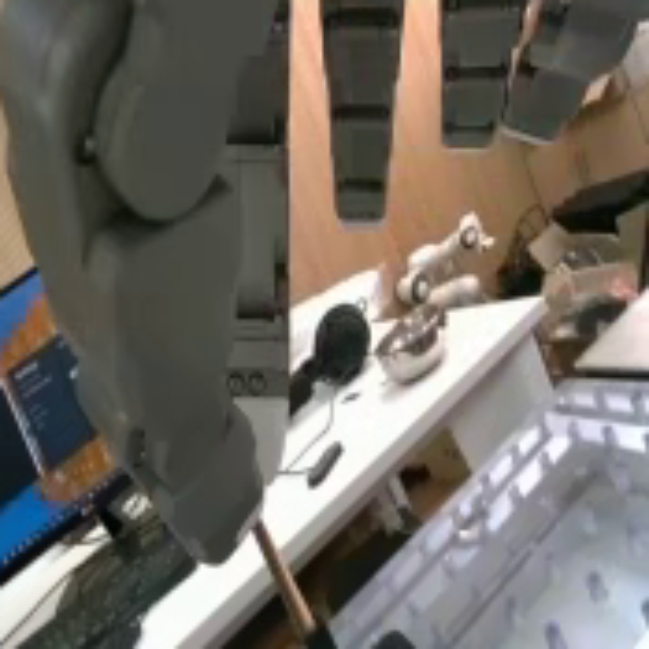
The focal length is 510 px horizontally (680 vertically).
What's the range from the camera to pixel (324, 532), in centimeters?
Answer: 57.3 centimeters
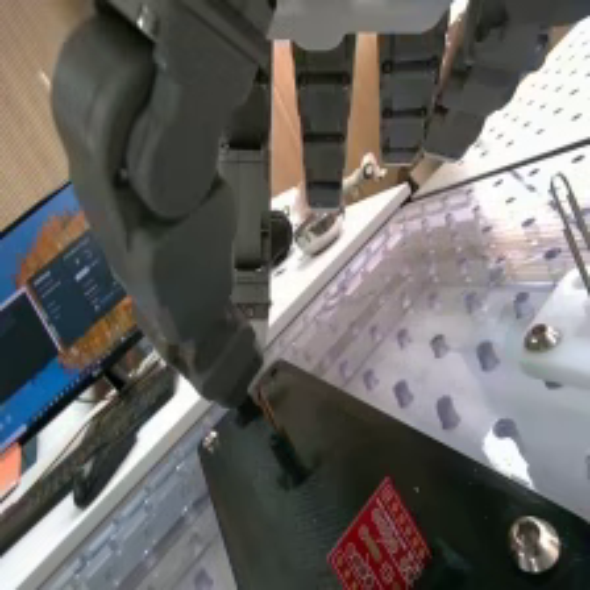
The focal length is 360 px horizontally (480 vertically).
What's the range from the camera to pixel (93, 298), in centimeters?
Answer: 83.0 centimeters
